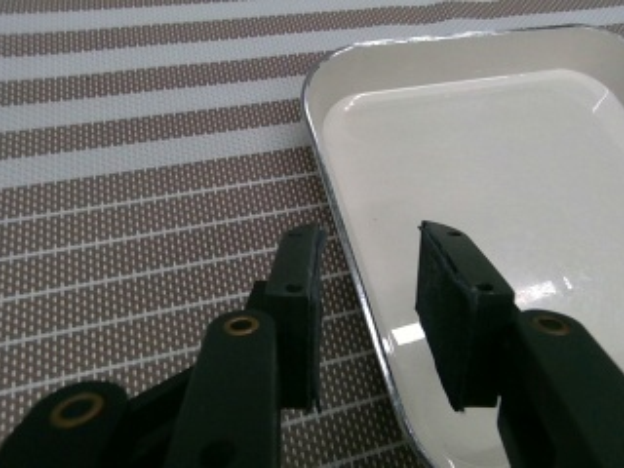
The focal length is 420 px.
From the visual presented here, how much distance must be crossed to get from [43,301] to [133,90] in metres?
0.081

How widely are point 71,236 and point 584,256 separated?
0.168 m

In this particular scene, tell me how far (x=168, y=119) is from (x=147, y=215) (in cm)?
3.9

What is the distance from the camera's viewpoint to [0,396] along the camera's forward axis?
0.109 meters

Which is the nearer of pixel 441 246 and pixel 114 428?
pixel 114 428

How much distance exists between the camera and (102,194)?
137 millimetres

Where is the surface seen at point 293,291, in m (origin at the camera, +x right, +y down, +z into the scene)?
(-0.003, 0.010, 0.077)

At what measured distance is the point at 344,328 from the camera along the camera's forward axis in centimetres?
12.5

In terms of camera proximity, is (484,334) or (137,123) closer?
(484,334)

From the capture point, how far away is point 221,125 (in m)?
0.153

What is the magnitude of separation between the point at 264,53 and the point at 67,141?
8.0 centimetres

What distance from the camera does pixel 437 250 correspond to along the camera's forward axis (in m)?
0.080

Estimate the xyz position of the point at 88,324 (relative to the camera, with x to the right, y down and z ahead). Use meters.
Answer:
(-0.062, 0.025, 0.119)

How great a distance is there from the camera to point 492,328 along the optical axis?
6.9cm

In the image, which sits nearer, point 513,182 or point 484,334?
point 484,334

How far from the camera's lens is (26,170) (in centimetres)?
13.8

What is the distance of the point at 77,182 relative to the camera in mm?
138

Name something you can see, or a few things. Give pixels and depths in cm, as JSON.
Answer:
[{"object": "dish", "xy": [537, 184], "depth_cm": 15.4}]
